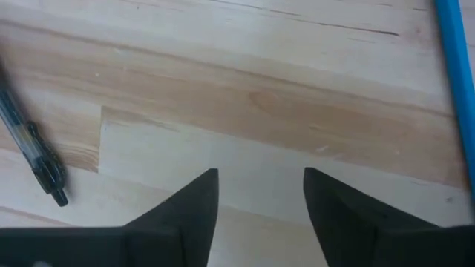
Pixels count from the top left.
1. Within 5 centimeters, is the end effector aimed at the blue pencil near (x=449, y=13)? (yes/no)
No
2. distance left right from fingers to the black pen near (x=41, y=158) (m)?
Looks like 0.130 meters left.
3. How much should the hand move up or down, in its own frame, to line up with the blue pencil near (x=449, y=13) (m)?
You'd move 0.069 meters up.
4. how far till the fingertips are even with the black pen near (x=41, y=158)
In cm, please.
The black pen near (x=41, y=158) is 3.4 centimeters ahead.
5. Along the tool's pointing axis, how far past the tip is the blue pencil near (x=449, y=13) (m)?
0.020 meters from the fingertips.
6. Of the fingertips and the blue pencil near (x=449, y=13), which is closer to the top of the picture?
The blue pencil near (x=449, y=13) is closer to the top edge than the fingertips.
